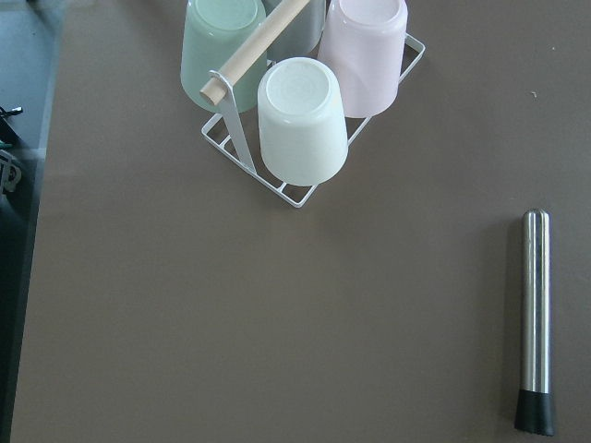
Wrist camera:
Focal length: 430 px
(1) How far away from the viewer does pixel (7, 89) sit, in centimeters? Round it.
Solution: 144cm
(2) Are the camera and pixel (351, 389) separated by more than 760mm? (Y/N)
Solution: N
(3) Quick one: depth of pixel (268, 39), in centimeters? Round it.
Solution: 29cm
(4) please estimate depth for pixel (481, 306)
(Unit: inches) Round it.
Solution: 17in
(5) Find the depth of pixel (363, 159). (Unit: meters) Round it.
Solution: 0.46m
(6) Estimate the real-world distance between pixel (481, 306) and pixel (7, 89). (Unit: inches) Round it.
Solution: 64in
